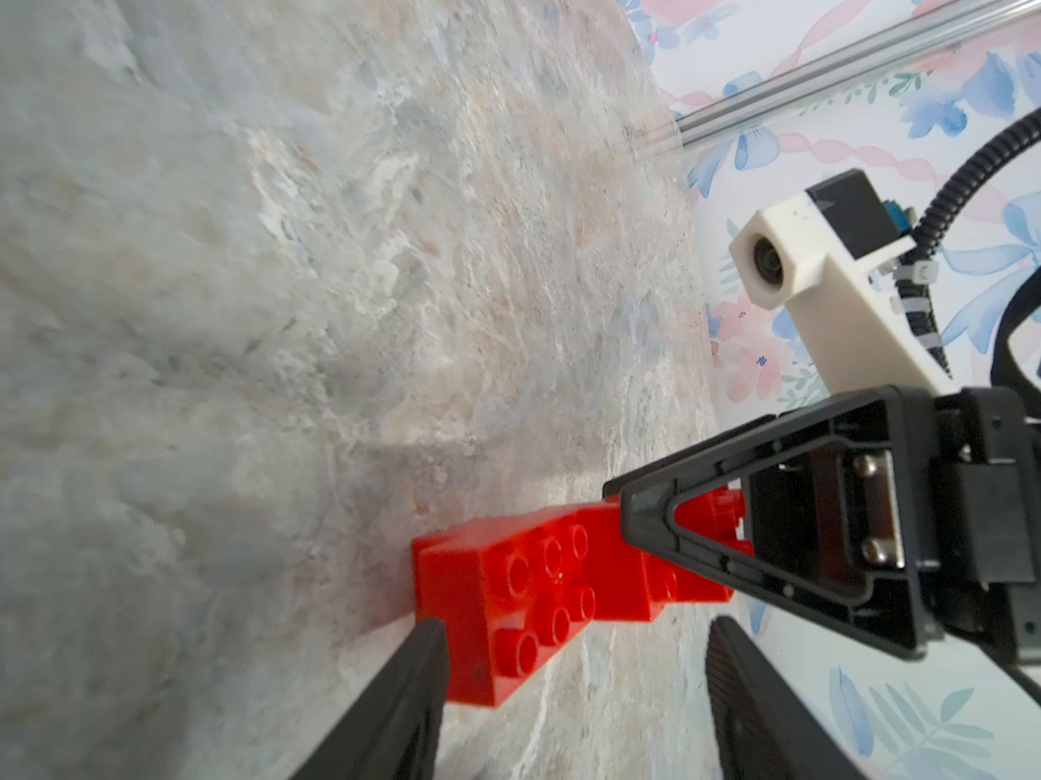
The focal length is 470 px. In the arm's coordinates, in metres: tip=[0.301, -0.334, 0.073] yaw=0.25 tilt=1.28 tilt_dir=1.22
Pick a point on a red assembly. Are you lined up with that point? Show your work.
Red assembly: pixel (516, 580)
Where the gripper would land if lowered straight down: (491, 631)
Gap right in the image: about 0.007 m
Gap up in the image: about 0.010 m
Image right, in the arm's axes = (cos(yaw), sin(yaw)) = (cos(0.25), sin(0.25)) = (0.969, 0.247)
Image up, in the arm's axes = (-sin(yaw), cos(yaw)) = (-0.247, 0.969)
Move = gap right * image right + gap up * image up = 0.007 * (0.969, 0.247) + 0.010 * (-0.247, 0.969) = (0.004, 0.011) m
Target = tip + move = (0.301, -0.334) + (0.004, 0.011) = (0.305, -0.323) m
Length of the move = sqrt(0.004^2 + 0.011^2) = 0.012 m
Lined up (within 0.02 m)? 0.012 < 0.02, so yes
